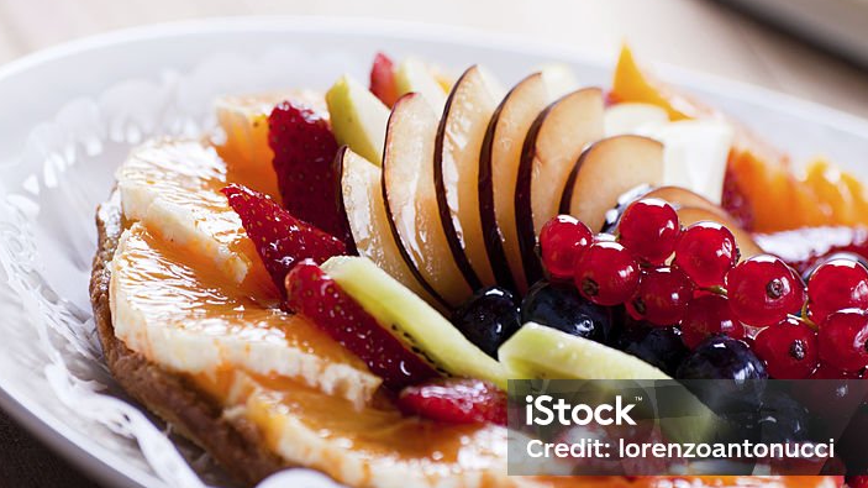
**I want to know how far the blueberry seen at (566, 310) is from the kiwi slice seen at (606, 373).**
0.012 m

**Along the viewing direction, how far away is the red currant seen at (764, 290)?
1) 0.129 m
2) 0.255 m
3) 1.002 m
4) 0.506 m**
2

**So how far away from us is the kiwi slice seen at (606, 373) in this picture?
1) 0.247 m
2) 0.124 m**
1

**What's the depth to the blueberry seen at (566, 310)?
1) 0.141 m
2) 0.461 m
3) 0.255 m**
3

